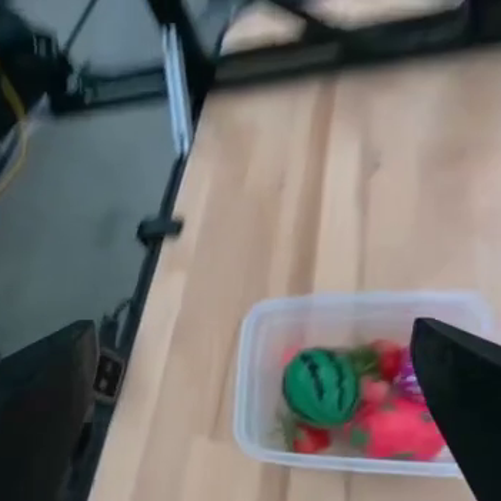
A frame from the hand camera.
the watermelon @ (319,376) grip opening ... 5.4 cm.
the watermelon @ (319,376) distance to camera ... 33.2 cm.
